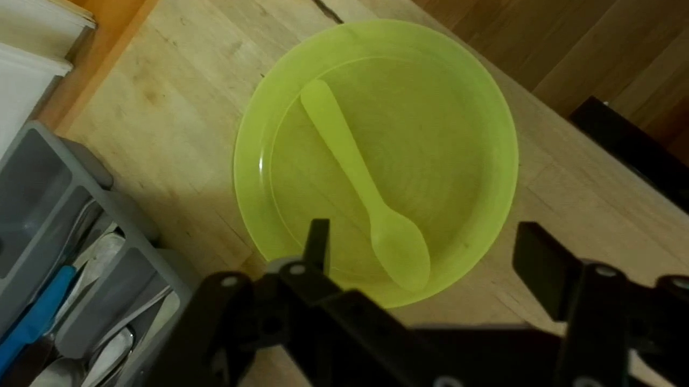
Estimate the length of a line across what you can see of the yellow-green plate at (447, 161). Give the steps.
Actual size ≈ 18.2 cm
Edge pixels: (248, 105), (509, 209)
Size in pixels = sqrt((509 - 248)^2 + (209 - 105)^2) = 281 px
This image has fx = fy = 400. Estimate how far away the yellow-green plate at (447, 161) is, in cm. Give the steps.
Distance = focal length * actual size / size in pixels = 400 * 18.2 / 281 = 25.9 cm
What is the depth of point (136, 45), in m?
0.33
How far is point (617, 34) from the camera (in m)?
1.03
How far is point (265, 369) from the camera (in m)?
0.29
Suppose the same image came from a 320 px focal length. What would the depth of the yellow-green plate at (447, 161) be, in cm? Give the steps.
Distance = focal length * actual size / size in pixels = 320 * 18.2 / 281 = 20.7 cm
